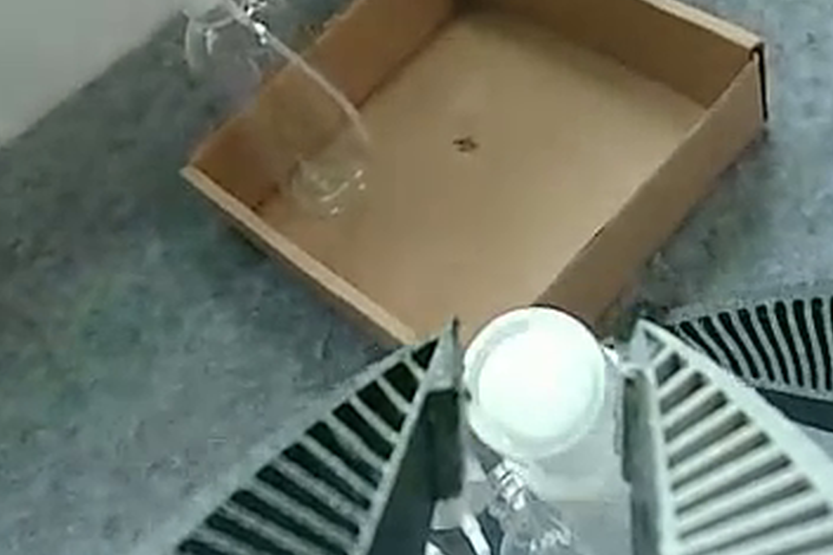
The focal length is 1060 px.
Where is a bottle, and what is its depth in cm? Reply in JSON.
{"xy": [315, 140], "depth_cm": 42.2}
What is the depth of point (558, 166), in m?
0.400
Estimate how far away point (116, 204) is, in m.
0.454
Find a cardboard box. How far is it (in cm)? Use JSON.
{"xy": [551, 105], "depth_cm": 41.8}
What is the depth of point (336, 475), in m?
0.107
